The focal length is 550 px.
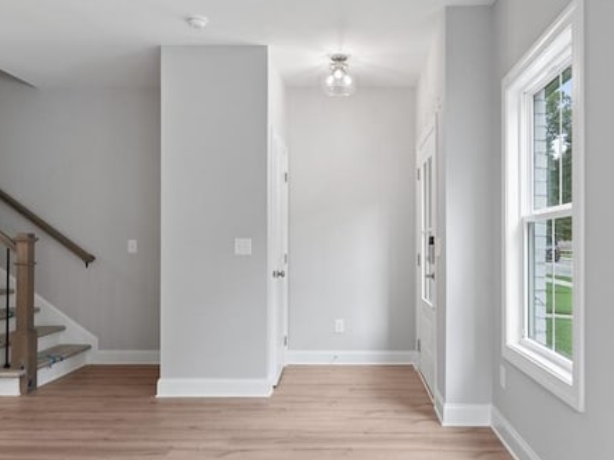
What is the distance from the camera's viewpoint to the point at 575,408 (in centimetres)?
200

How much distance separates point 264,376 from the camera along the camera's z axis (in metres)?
4.13

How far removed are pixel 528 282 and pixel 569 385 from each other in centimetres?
94

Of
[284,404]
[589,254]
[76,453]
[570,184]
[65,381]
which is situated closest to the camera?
[589,254]

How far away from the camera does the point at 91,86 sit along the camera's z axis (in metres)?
5.43

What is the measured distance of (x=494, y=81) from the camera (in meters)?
3.30

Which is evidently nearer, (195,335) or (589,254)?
(589,254)

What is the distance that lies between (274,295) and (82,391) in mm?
1657

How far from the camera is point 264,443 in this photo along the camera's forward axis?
3.14 metres

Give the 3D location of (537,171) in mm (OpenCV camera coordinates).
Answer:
(1253, -319, 2884)

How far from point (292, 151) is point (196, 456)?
310 cm

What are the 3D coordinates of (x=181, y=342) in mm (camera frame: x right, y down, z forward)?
(-942, 851, 4196)

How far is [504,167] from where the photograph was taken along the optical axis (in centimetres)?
303

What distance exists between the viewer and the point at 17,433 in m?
3.44

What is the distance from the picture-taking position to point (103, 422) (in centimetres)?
360

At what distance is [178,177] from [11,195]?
7.47ft

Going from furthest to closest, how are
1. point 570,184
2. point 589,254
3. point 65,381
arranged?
point 65,381
point 570,184
point 589,254

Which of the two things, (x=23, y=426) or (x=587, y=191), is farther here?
(x=23, y=426)

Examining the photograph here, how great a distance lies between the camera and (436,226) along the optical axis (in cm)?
377

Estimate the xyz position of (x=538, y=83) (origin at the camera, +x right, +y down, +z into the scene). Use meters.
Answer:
(1.21, -0.76, 2.77)

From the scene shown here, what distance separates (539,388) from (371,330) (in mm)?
2792

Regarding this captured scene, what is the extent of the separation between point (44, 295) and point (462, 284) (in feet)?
13.6

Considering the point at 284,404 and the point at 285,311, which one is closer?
the point at 284,404
